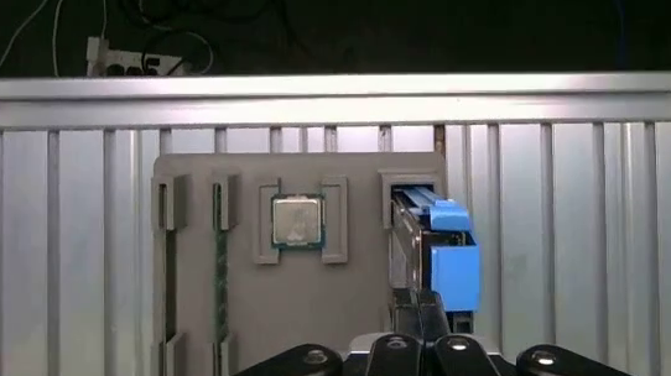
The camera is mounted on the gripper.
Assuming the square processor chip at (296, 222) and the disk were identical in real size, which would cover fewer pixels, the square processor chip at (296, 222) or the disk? the square processor chip
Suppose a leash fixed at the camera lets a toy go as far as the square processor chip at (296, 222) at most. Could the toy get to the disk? yes
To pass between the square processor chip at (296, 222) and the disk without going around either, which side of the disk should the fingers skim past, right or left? left
